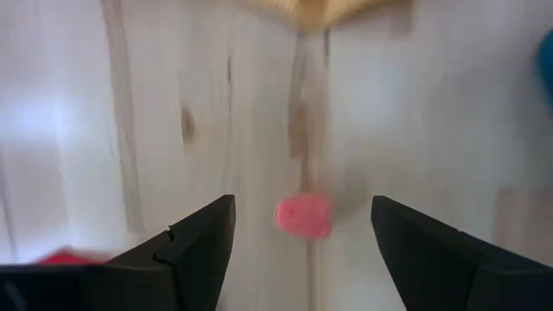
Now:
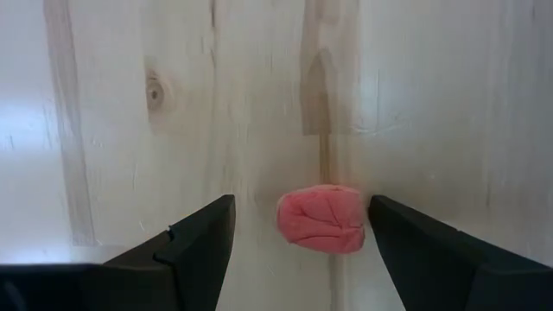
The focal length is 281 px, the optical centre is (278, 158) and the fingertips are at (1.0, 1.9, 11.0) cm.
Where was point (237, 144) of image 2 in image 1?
[244, 164]
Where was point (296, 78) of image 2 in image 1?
[286, 120]
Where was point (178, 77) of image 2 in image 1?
[204, 114]
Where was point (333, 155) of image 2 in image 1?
[311, 173]
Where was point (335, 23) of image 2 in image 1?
[313, 84]
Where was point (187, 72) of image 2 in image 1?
[210, 111]
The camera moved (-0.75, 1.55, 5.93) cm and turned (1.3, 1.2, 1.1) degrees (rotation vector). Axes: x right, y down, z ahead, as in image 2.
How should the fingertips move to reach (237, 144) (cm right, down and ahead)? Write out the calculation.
Match in image 1: (244, 164)
Lens distortion: small
Without the rotation = (244, 164) rotated by (-1.3, -1.2, -1.1) degrees = (238, 171)
Disparity in y = 171 - 144 = 27 px
Pixels from centre = 171 - 158 = 13 px
Depth = (focal length · move down - pixels from centre · move ahead) / disparity = (281 · 1.55 - 13 · 5.93) / 27 = (435.55 - 77.09) / 27 = 358.46 / 27 = 13.3 cm
Right of the camera = (x - centre x) · depth / focal length = (237 - 278) · 13.3 / 281 = -1.9 cm
Down from the camera = (y - centre y) · depth / focal length = (144 - 158) · 13.3 / 281 = -0.7 cm
Offset = (right, down, depth) - fingertips = (-1.9, -0.7, 13.3) - (1.0, 1.9, 11.0) = (-2.9, -2.6, 2.3) cm
Between the fingers? no
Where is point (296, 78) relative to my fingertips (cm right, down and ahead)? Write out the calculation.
Match in image 1: (286, 120)
Lens distortion: small
Without the rotation = (286, 120) rotated by (-1.3, -1.2, -1.1) degrees = (279, 126)
Disparity in y = 126 - 78 = 48 px
Pixels from centre = 126 - 158 = -32 px
Depth = (focal length · move down - pixels from centre · move ahead) / disparity = (281 · 1.55 - (-32) · 5.93) / 48 = (435.55 - (-189.76)) / 48 = 625.31 / 48 = 13.0 cm
Right of the camera = (x - centre x) · depth / focal length = (296 - 278) · 13.0 / 281 = 0.8 cm
Down from the camera = (y - centre y) · depth / focal length = (78 - 158) · 13.0 / 281 = -3.7 cm
Offset = (right, down, depth) - fingertips = (0.8, -3.7, 13.0) - (1.0, 1.9, 11.0) = (-0.2, -5.6, 2.0) cm
Between the fingers? no
